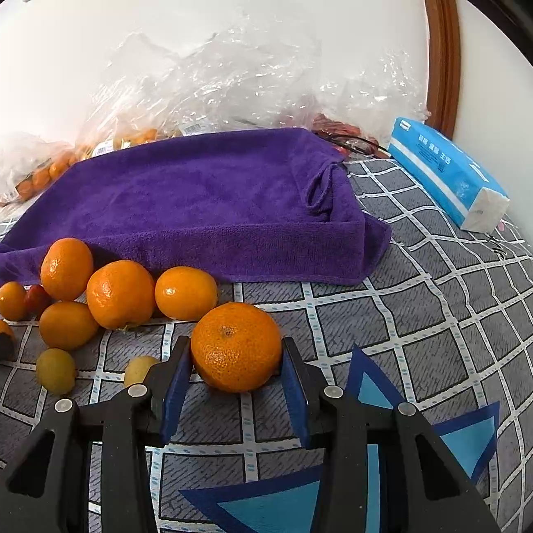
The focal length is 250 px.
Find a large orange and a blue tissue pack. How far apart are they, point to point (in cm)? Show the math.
Large orange: at (236, 341), depth ~ 9.9 cm
Blue tissue pack: at (425, 160), depth ~ 19.4 cm
Offset across the image ~ 25.7 cm
Depth offset = 19.4 - 9.9 = 9.5 cm
Distance = sqrt(offset across the image**2 + depth offset**2) = sqrt(25.7**2 + 9.5**2) = 27.4 cm
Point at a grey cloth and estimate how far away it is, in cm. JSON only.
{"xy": [443, 319], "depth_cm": 11.2}
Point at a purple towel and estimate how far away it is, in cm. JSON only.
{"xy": [259, 204], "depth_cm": 21.2}
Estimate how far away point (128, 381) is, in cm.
10.6
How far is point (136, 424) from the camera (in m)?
0.06
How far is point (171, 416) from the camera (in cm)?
7.2
